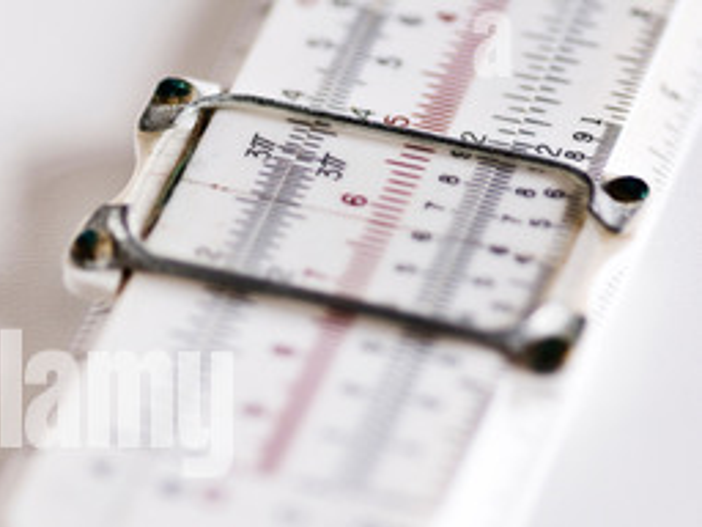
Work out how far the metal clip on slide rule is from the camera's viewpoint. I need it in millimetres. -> Relative to the camera, the metal clip on slide rule sits at a depth of 266 mm.
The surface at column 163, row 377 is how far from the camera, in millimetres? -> Along the camera's viewing axis, the surface at column 163, row 377 is 245 mm out.
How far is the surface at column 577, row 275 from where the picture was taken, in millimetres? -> Relative to the camera, the surface at column 577, row 275 sits at a depth of 254 mm.
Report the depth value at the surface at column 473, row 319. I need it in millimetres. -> In this image, the depth of the surface at column 473, row 319 is roughly 250 mm.
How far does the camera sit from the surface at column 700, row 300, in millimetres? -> In this image, the depth of the surface at column 700, row 300 is roughly 268 mm.
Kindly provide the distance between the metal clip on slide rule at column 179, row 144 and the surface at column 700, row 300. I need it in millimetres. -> The real-world distance between the metal clip on slide rule at column 179, row 144 and the surface at column 700, row 300 is approximately 48 mm.
